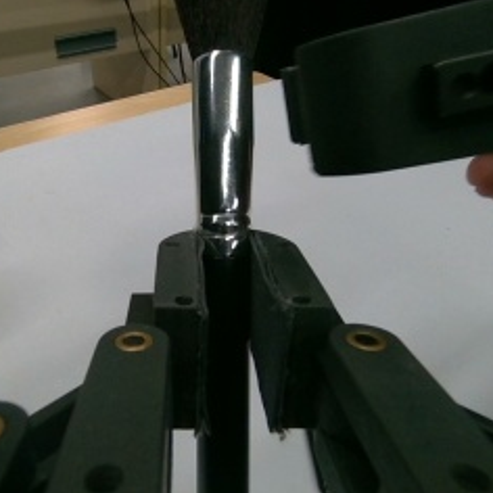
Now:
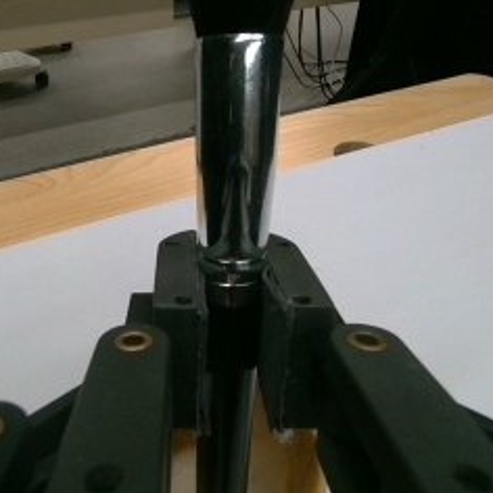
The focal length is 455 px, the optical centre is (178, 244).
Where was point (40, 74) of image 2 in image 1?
out of view
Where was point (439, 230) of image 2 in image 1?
[153, 163]
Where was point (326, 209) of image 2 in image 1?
[75, 159]
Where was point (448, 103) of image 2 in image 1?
hidden
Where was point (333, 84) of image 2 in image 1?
hidden
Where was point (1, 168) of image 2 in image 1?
out of view
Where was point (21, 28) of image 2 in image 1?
out of view
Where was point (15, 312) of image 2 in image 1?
out of view
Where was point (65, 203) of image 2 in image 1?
out of view
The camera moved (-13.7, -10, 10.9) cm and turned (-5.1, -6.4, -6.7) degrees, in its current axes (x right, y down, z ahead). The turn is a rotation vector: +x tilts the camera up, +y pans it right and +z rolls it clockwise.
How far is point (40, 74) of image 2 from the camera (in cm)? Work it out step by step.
Match in image 1: out of view, so can't triangulate
Depth ~ 170.4 cm
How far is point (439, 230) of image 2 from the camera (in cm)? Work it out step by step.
Match in image 1: (153, 163)
Lens distortion: small
Corrected for the turn = (153, 163) rotated by (5.1, 6.4, 6.7) degrees = (216, 121)
Shift in x = 216 - 439 = -223 px
Pixels from centre = 216 - 178 = 38 px
Depth = (focal length * move right - pixels from centre * move ahead) / shift = (455 * (-13.7) - 38 * 10.9) / (-223) = (-6233.5 - 414.2) / (-223) = -6647.7 / (-223) = 29.8 cm
